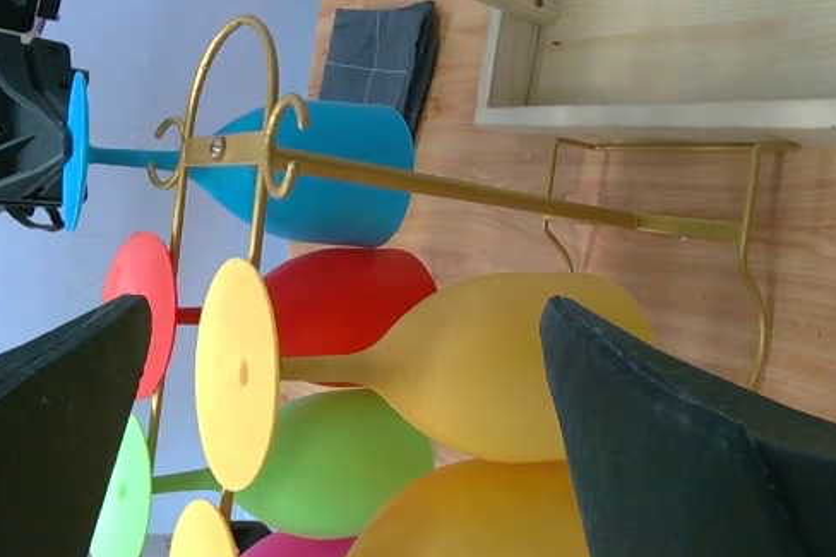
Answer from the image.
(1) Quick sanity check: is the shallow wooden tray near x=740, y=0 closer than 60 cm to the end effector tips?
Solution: yes
